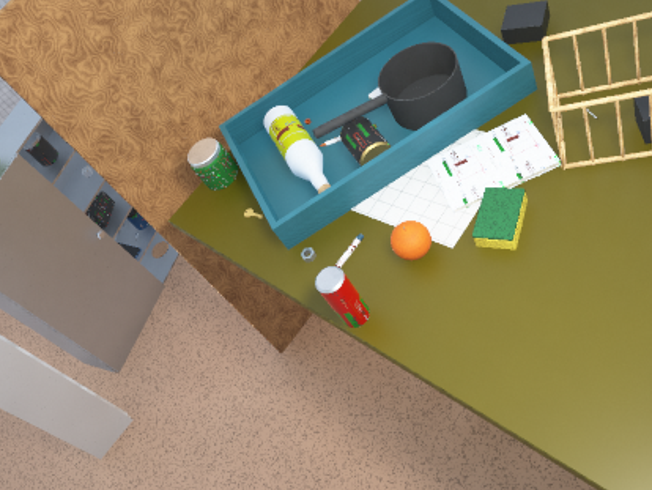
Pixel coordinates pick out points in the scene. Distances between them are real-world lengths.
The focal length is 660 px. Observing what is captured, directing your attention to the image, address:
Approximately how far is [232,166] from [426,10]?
0.598 meters

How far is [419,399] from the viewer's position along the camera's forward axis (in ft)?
6.889

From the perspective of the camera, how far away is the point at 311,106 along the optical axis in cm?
159.4

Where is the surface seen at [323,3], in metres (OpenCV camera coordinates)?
(-0.007, -0.715, 1.927)

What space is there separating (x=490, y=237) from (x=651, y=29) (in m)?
0.566

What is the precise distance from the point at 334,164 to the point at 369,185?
144 mm

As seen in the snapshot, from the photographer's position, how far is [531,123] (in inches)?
50.58

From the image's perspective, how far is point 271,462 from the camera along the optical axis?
217.6cm

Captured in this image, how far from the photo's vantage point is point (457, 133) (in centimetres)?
133.7

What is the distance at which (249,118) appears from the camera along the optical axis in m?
1.583

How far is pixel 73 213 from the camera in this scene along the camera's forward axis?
7.761ft

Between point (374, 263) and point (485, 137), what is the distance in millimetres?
335

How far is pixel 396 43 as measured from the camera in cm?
159.9

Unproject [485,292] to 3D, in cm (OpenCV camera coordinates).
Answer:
(26.9, 7.8, 114.1)

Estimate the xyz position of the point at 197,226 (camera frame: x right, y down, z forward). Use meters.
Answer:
(-0.298, -0.045, 1.520)

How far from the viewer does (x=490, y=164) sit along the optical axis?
1.269m
